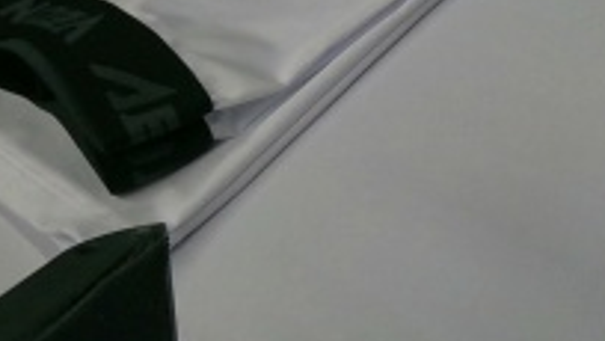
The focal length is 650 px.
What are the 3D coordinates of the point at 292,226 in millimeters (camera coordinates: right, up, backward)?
(-2, -17, -194)

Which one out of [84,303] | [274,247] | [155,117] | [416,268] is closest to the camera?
[84,303]

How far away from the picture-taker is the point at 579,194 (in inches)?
6.56

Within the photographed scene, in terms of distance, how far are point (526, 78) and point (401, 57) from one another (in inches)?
1.86

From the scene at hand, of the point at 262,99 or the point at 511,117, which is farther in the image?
the point at 262,99

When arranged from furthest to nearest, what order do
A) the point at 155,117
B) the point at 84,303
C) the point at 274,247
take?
the point at 155,117, the point at 274,247, the point at 84,303

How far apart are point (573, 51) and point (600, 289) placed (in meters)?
0.091

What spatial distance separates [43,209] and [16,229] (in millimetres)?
11

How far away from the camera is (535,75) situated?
20.2cm

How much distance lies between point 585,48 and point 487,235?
8.0 cm

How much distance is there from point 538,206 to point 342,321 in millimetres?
62

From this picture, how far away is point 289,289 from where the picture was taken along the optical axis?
180mm

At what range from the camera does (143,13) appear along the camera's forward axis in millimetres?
295

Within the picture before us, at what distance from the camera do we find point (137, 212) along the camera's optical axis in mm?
219

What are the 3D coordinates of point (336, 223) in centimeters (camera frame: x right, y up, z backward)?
(1.0, -1.6, -18.9)

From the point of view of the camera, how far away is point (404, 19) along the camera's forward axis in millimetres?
242

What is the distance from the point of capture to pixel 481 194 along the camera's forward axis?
0.585 ft

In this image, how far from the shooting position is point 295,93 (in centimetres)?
23.4

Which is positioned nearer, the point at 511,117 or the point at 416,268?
the point at 416,268

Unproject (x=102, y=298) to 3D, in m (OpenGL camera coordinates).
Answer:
(-0.021, -0.014, -0.076)

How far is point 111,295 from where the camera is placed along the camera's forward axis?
0.253ft

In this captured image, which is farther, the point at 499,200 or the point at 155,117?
the point at 155,117

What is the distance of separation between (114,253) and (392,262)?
0.102 meters
